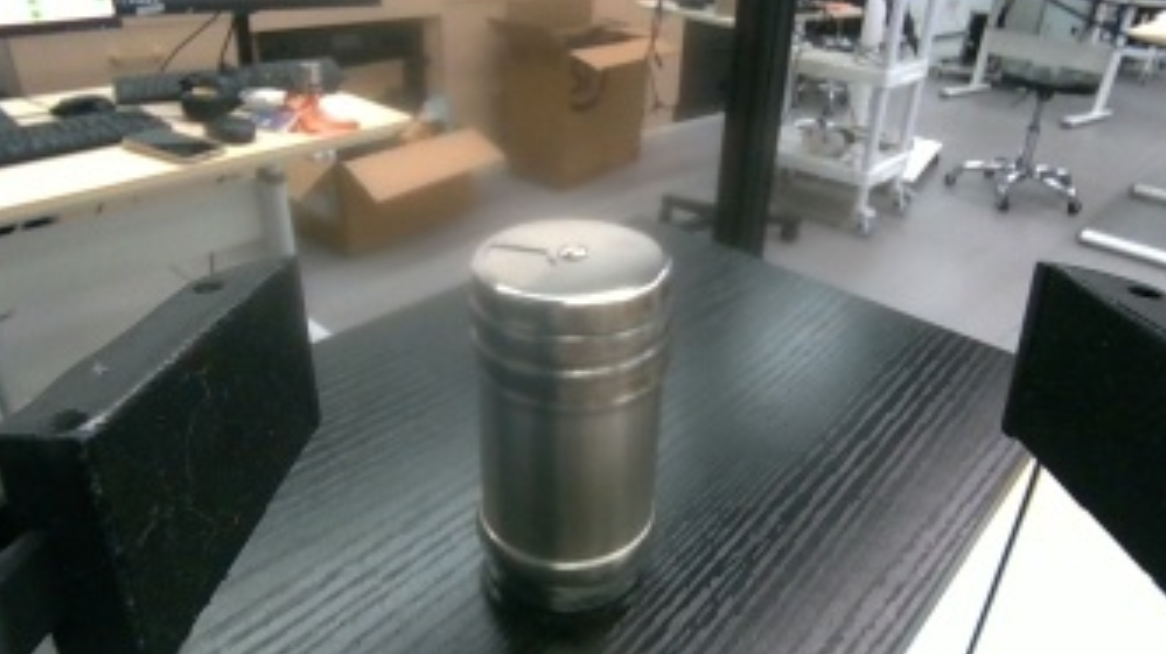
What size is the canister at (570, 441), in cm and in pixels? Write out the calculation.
Actual size ≈ 8.6 cm
Endpoints: (570, 218), (570, 613)
Apparent size = 613 - 218 = 395 px
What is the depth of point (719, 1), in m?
2.064
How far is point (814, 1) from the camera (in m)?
2.140
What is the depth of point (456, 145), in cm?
232.0
